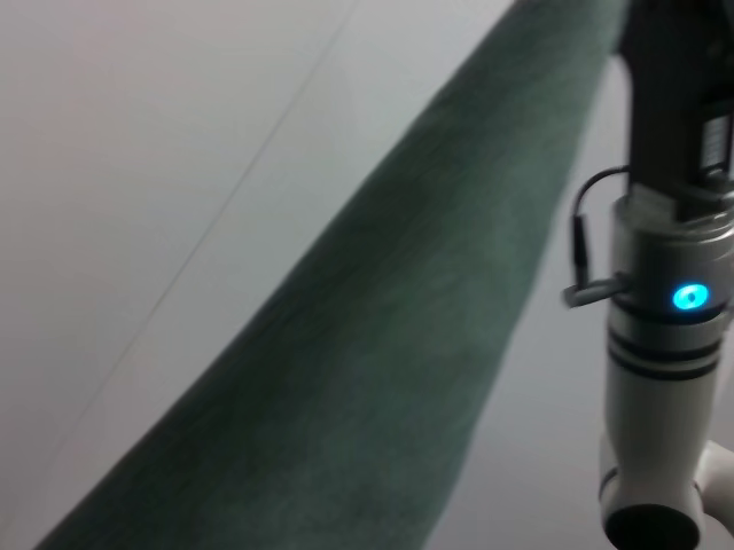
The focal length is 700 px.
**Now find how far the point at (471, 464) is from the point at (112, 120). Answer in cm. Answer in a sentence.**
I get 56.5 centimeters.

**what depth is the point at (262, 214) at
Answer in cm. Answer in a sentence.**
It's 68.5 centimeters away.

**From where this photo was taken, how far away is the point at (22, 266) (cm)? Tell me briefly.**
Close to 50.5 centimeters.

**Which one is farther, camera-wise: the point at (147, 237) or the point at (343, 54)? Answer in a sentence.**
The point at (343, 54) sits farther back.

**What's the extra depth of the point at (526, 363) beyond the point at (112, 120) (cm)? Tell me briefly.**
35.0 centimeters, approximately.

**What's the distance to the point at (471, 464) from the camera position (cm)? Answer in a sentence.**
The camera is 84.4 centimeters from the point at (471, 464).

